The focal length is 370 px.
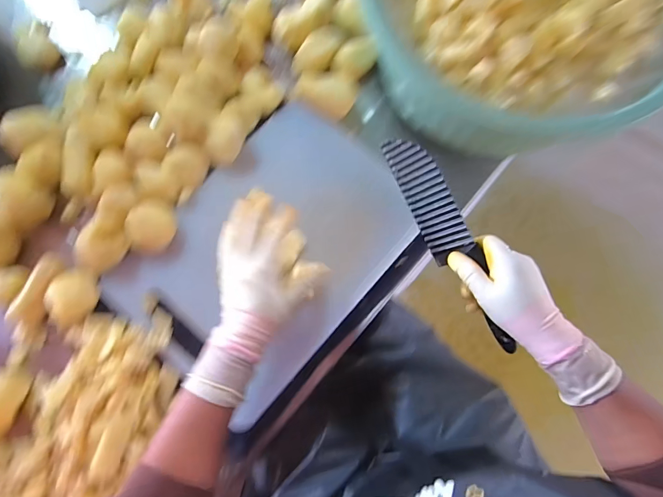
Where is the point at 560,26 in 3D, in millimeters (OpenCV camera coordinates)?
(255, -248, 413)

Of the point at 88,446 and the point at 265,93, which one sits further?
the point at 265,93

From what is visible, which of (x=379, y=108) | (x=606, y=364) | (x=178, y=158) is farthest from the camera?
(x=379, y=108)

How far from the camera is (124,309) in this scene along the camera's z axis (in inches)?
18.44

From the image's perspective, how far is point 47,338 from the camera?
478mm

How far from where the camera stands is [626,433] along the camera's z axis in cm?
31.7

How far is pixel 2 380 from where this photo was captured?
0.445 meters

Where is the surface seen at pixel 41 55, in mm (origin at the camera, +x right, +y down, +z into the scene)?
(-434, -290, 556)

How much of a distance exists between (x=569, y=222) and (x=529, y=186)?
0.447 feet

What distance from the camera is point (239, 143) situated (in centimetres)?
50.6

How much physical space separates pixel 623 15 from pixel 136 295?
0.654 meters

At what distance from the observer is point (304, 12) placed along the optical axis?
0.555 m

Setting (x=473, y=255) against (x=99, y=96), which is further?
(x=99, y=96)

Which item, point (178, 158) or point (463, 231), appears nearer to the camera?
point (463, 231)

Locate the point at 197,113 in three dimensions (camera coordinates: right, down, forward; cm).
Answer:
(-17.7, -17.8, 49.0)

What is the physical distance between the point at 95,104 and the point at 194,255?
0.818 ft

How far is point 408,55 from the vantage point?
428 mm

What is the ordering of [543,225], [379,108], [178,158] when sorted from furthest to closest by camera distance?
[543,225] > [379,108] > [178,158]

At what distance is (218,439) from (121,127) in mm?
419

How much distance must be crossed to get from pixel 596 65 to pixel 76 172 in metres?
0.650

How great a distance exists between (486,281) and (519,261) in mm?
36

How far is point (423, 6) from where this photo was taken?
0.424 metres

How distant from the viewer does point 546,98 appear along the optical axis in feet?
1.302
